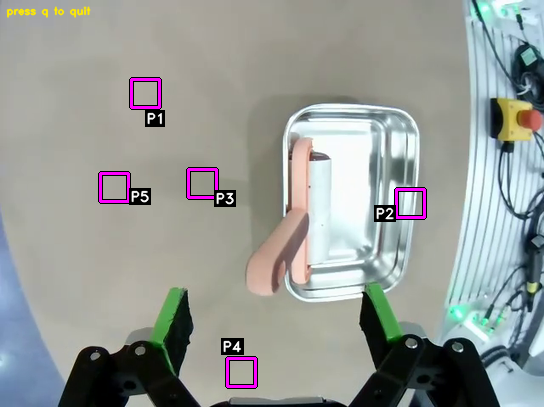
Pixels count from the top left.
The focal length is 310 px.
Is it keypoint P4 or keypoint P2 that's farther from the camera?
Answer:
Keypoint P4 is further away.
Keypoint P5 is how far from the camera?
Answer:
Approximately 295 millimetres.
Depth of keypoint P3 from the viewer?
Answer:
About 305 millimetres from the camera.
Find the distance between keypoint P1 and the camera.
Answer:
That's 274 millimetres.
